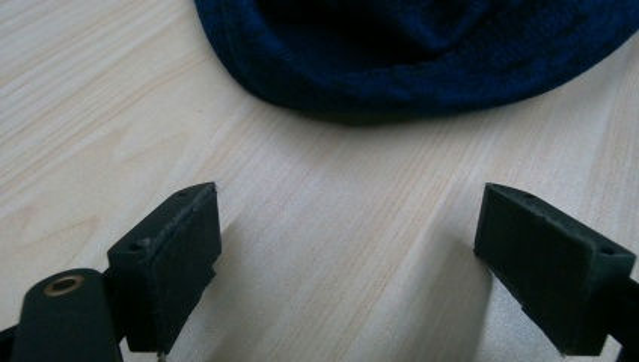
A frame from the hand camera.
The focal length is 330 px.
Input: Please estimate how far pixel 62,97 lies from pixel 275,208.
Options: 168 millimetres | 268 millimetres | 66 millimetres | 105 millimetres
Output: 105 millimetres
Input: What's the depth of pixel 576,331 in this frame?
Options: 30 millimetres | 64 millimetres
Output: 64 millimetres
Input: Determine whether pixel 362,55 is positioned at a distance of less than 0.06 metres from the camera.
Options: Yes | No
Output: No
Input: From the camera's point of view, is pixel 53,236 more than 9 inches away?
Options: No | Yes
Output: No
